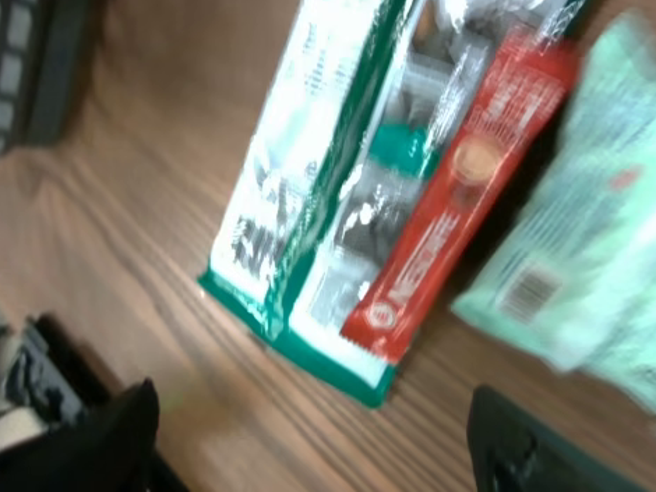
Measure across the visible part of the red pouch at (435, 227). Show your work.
Real span: about 15.2 cm
Endpoints: (361, 346), (550, 45)
Span in the image = sqrt((550 - 361)^2 + (346 - 45)^2) = 355 px
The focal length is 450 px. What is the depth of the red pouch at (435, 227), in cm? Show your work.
Depth = focal length * real span / span in the image = 450 * 15.2 / 355 = 19.3 cm
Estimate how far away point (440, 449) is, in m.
0.228
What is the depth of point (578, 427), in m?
0.194
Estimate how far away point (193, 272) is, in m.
0.319
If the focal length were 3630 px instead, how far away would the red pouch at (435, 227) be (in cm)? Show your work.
Depth = focal length * real span / span in the image = 3630 * 15.2 / 355 = 155.4 cm
